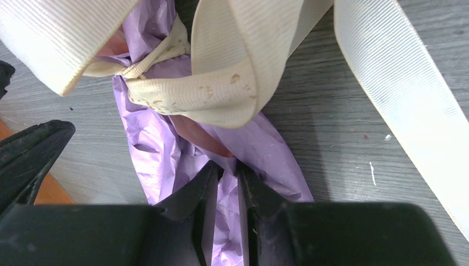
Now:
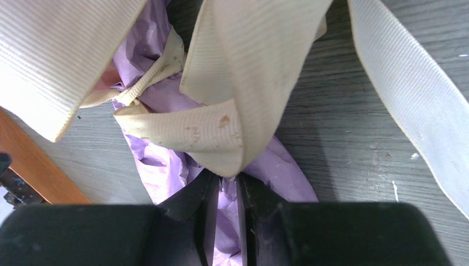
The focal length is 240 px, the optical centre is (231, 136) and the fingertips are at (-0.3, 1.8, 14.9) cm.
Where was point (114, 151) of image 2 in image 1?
[105, 144]
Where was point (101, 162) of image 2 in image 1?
[90, 157]
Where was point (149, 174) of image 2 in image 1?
[141, 162]
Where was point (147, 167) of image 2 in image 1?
[141, 153]
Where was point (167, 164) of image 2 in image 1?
[160, 150]
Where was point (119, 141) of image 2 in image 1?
[111, 132]
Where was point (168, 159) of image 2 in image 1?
[162, 144]
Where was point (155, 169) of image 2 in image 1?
[148, 156]
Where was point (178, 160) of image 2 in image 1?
[172, 145]
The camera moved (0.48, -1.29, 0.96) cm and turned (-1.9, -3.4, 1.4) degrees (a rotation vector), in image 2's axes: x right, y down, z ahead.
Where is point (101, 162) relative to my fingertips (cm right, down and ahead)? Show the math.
In image 1: (90, 157)
Lens distortion: small, but the parallax is too slight for a reliable depth
Estimated depth ≈ 29.7 cm
Right of the camera = (x − centre x) × depth ÷ focal length = (101 − 231) × 29.7 ÷ 240 = -16.1 cm
Down from the camera = (y − centre y) × depth ÷ focal length = (162 − 136) × 29.7 ÷ 240 = 3.2 cm
From the fingertips = (right, down, depth) − fingertips = (-16.1, 3.2, 29.7) − (-0.3, 1.8, 14.9) = (-15.8, 1.4, 14.8) cm
If I closed now, would that point be between the fingertips? no
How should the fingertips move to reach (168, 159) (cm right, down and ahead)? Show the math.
In image 1: (162, 144)
Lens distortion: small
With the camera's turn undone = (162, 144) rotated by (1.9, 3.4, -1.4) degrees = (177, 137)
Disparity in y = 137 − 159 = -22 px
Pixels from centre = 137 − 136 = 1 px
Depth = (focal length × move down − pixels from centre × move ahead) ÷ disparity = (240 × (-1.29) − 1 × 0.96) ÷ (-22) = (-309.6 − 0.96) ÷ (-22) = -310.56 ÷ (-22) = 14.1 cm
Right of the camera = (x − centre x) × depth ÷ focal length = (168 − 231) × 14.1 ÷ 240 = -3.7 cm
Down from the camera = (y − centre y) × depth ÷ focal length = (159 − 136) × 14.1 ÷ 240 = 1.4 cm
From the fingertips = (right, down, depth) − fingertips = (-3.7, 1.4, 14.1) − (-0.3, 1.8, 14.9) = (-3.4, -0.4, -0.8) cm
If I closed now, would that point be between the fingertips? maybe
